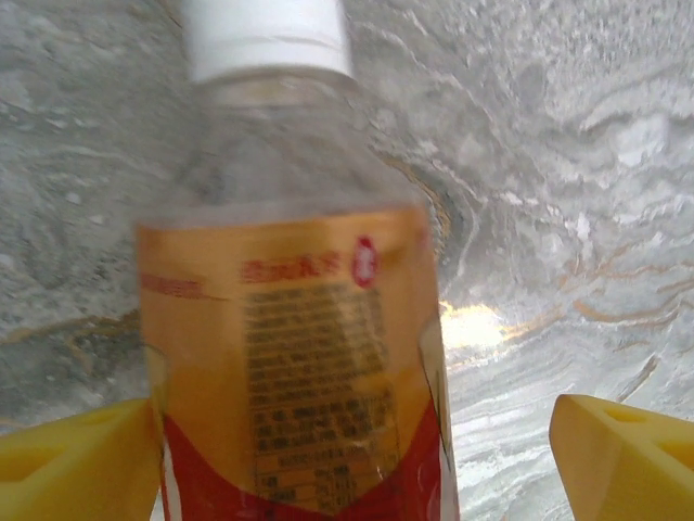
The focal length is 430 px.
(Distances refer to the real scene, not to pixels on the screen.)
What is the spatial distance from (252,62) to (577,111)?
0.10m

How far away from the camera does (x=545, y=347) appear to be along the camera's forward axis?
0.495 feet

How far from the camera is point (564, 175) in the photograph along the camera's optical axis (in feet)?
0.46

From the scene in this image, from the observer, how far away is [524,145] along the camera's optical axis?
0.13 meters

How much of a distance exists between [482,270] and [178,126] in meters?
0.10

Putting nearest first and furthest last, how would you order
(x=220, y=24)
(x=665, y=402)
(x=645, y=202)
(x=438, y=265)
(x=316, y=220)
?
1. (x=316, y=220)
2. (x=220, y=24)
3. (x=438, y=265)
4. (x=645, y=202)
5. (x=665, y=402)

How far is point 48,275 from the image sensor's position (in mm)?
102

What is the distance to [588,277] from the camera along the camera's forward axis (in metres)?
0.15

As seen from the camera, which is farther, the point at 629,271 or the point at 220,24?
the point at 629,271

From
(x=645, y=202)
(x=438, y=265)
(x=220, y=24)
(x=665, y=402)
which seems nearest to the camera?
(x=220, y=24)

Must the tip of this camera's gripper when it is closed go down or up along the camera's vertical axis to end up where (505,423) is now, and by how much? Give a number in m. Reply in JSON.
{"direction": "down", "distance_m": 0.023}

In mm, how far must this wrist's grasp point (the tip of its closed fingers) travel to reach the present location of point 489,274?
70

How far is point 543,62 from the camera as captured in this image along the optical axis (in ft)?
0.43

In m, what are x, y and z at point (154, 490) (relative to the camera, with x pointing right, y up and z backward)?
(-0.041, -0.048, -0.087)

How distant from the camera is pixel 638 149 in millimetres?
147

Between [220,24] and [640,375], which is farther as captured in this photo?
[640,375]

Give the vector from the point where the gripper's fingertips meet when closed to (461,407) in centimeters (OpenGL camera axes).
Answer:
(3.6, -1.5, -5.2)

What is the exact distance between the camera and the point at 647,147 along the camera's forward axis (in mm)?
148

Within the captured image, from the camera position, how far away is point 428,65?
0.394 ft

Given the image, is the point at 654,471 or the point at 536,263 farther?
the point at 536,263

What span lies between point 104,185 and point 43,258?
0.075ft

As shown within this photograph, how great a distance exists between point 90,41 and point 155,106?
0.02m

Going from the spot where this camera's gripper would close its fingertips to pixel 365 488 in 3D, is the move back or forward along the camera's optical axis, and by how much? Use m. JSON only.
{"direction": "back", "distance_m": 0.028}

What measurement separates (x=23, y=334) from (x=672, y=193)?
210 millimetres

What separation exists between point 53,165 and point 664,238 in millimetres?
197

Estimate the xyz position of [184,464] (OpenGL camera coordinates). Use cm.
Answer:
(-2.5, -3.1, -6.4)

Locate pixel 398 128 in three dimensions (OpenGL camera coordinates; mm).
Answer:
(13, 38, -121)
